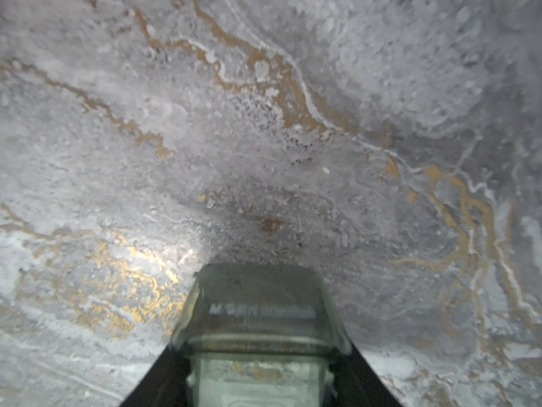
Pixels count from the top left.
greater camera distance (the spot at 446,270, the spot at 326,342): the spot at 446,270
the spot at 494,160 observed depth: 0.08 m
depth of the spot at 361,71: 0.07 m
